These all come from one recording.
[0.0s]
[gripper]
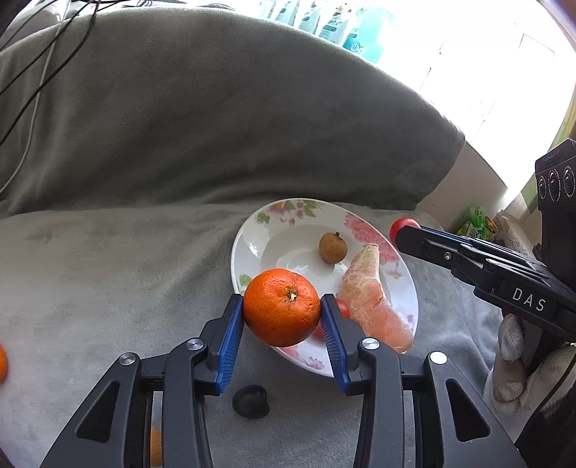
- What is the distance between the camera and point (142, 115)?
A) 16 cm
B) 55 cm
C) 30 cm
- A)
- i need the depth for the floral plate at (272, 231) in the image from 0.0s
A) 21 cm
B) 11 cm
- A)
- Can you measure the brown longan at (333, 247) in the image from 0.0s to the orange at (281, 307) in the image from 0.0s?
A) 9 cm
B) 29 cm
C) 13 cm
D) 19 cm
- C)
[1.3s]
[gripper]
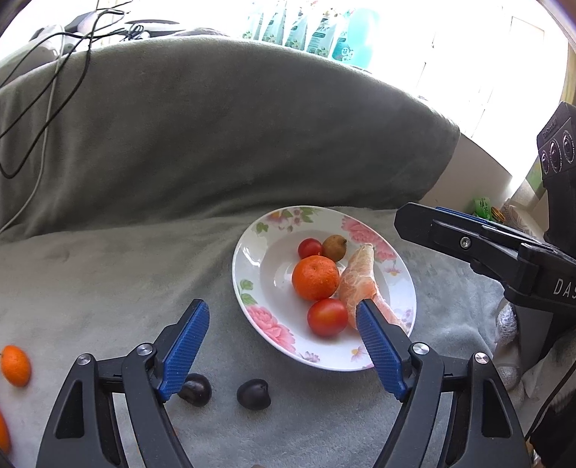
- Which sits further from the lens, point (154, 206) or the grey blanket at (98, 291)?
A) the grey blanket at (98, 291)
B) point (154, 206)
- B)
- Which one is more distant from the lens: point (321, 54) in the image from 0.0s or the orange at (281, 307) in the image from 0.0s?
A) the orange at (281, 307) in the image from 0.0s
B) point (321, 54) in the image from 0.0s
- B)
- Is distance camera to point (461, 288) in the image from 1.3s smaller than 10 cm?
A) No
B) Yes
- A)
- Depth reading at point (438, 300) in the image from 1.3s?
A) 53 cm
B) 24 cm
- B)
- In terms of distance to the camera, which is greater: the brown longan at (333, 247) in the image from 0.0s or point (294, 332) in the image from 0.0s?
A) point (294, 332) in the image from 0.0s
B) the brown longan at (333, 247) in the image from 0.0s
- B)
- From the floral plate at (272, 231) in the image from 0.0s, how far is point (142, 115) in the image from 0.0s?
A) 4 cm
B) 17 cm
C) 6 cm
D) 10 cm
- B)
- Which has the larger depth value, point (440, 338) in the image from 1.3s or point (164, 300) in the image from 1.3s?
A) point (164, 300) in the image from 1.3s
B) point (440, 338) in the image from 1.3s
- B)
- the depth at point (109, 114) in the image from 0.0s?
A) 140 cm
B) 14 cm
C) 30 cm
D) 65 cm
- B)
